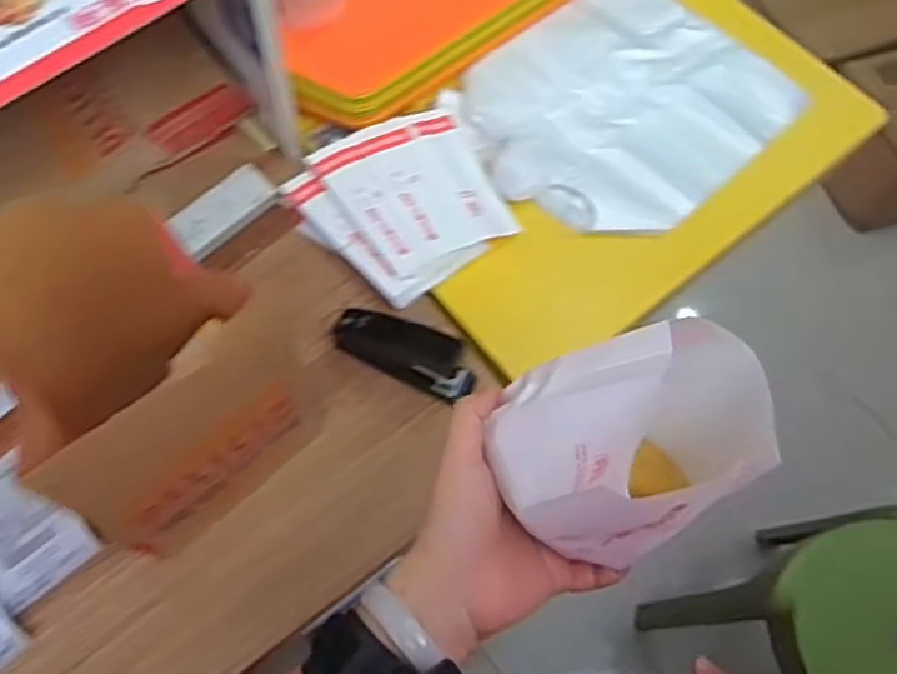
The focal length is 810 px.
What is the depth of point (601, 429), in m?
0.351
